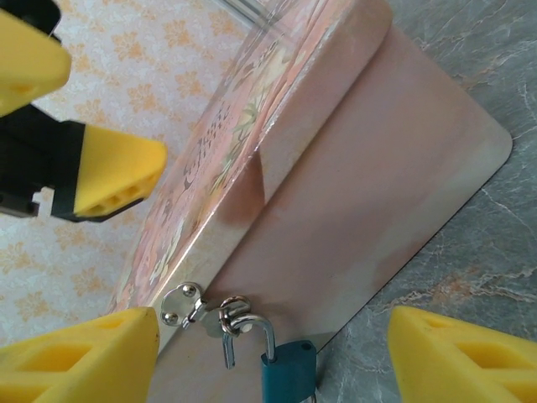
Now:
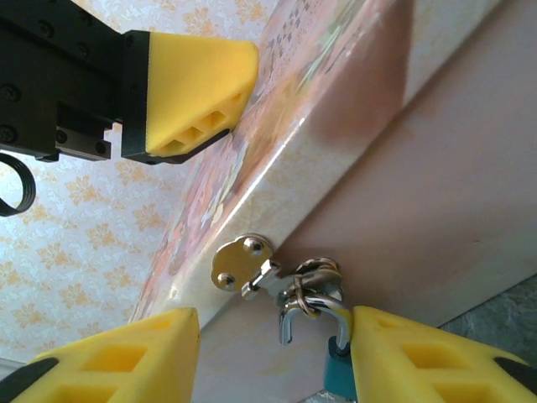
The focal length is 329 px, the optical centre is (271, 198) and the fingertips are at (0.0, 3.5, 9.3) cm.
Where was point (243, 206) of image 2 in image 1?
[181, 264]
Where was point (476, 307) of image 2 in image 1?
[352, 318]
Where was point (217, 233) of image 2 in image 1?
[164, 285]
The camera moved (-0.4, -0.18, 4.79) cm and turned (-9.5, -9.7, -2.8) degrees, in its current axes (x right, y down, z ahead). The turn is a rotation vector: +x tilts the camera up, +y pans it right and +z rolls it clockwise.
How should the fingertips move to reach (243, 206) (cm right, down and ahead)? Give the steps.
Same point in image 1: (181, 264)
Lens distortion: small
Without the rotation = (181, 264) rotated by (9.5, 9.7, 2.8) degrees = (238, 204)
Parallax in x = 238 - 243 = -5 px, too small to triangulate
Estimated depth ~ 7.4 cm
Right of the camera = (x - centre x) * depth / focal length = (243 - 271) * 7.4 / 329 = -0.6 cm
Down from the camera = (y - centre y) * depth / focal length = (206 - 198) * 7.4 / 329 = 0.2 cm
Offset = (right, down, depth) - fingertips = (-0.6, 0.2, 7.4) - (0.0, 3.5, 9.3) = (-0.6, -3.3, -1.9) cm
Between the fingers? no
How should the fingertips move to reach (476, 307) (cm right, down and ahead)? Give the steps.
Same point in image 1: (352, 318)
Lens distortion: small
Without the rotation = (352, 318) rotated by (9.5, 9.7, 2.8) degrees = (404, 269)
Parallax in x = 404 - 476 = -72 px
Pixels from centre = 404 - 271 = 133 px
Depth = (focal length * move right - pixels from centre * move ahead) / parallax = (329 * (-0.4) - 133 * 4.79) / (-72) = (-131.6 - 637.07) / (-72) = -768.67 / (-72) = 10.7 cm
Right of the camera = (x - centre x) * depth / focal length = (476 - 271) * 10.7 / 329 = 6.7 cm
Down from the camera = (y - centre y) * depth / focal length = (307 - 198) * 10.7 / 329 = 3.5 cm
Offset = (right, down, depth) - fingertips = (6.7, 3.5, 10.7) - (0.0, 3.5, 9.3) = (6.7, 0.0, 1.4) cm
Between the fingers? no
